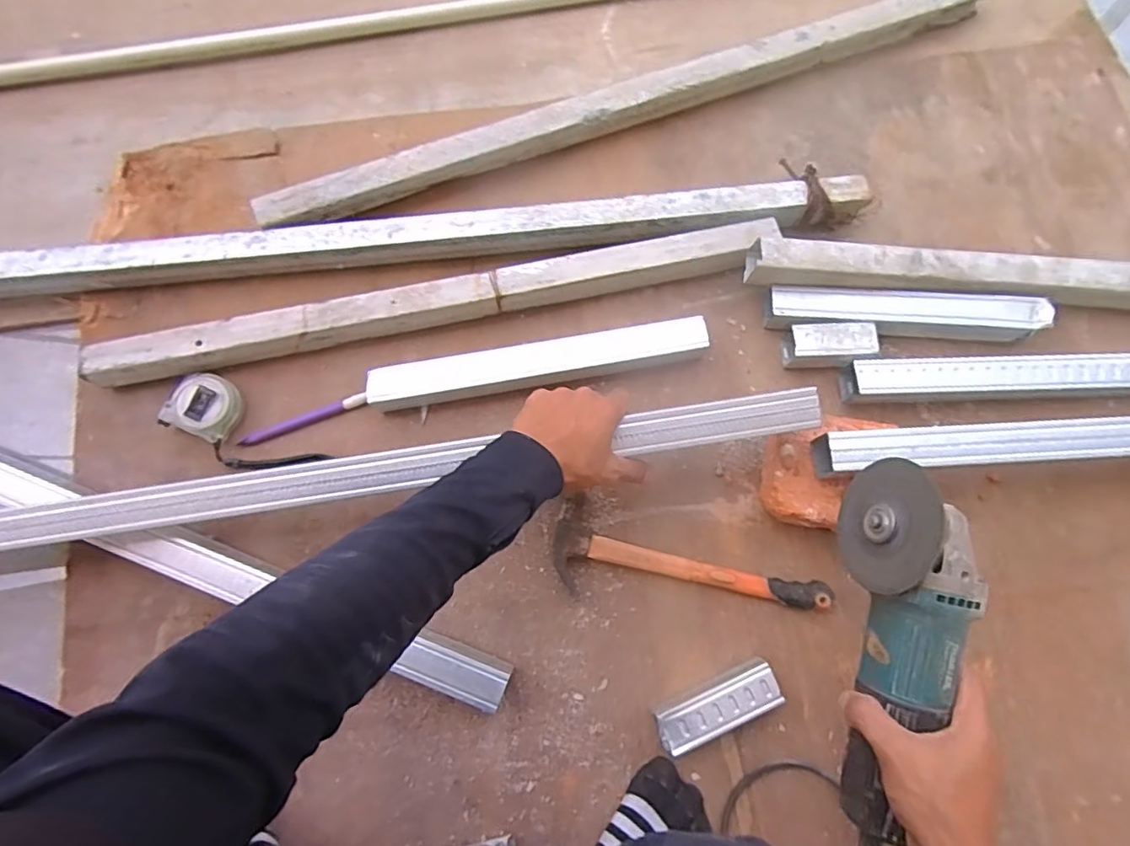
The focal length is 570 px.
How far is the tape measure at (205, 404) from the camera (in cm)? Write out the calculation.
Endpoints: (170, 392), (240, 420)
Physical span ≈ 7.7 cm
Span in the image = √((240 − 170)² + (420 − 392)²) = 75 px
Depth = focal length × physical span / span in the image = 570 × 7.7 / 75 = 58.5 cm
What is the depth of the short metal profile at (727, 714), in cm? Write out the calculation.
Endpoints: (659, 737), (776, 678)
Physical span ≈ 11.8 cm
Span in the image = √((776 − 659)² + (737 − 678)²) = 131 px
Depth = focal length × physical span / span in the image = 570 × 11.8 / 131 = 51.3 cm
